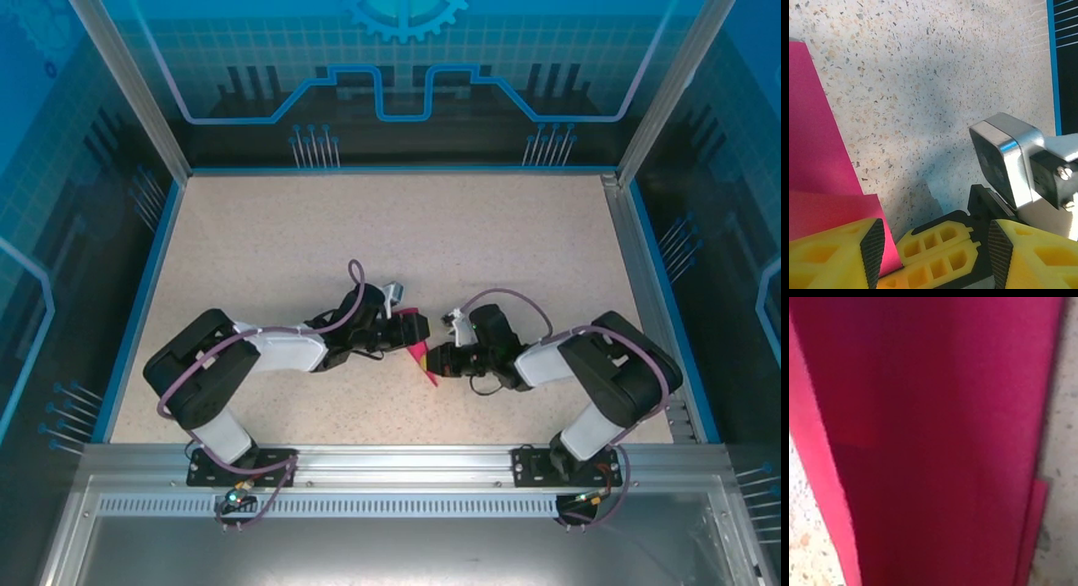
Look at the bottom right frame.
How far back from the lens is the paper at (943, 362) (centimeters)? 8.9 centimeters.
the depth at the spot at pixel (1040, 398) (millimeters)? 80 millimeters.
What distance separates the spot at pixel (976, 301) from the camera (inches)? 3.4 inches.
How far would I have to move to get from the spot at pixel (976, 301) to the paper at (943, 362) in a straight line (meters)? 0.011 meters.
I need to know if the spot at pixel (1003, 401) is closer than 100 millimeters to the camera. Yes.
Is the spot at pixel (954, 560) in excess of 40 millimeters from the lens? Yes.
